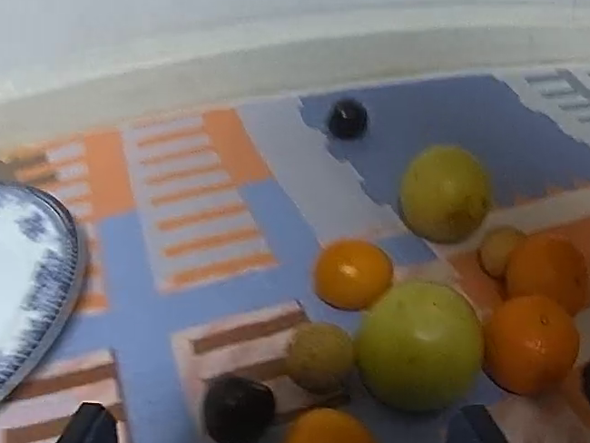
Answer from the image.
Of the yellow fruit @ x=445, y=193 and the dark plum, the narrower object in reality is the dark plum.
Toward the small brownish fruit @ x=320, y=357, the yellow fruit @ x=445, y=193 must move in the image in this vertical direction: down.
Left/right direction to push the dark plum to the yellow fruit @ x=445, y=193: right.
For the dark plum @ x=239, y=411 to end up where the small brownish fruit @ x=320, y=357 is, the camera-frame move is 30 millimetres right, 17 millimetres up and 16 millimetres forward.
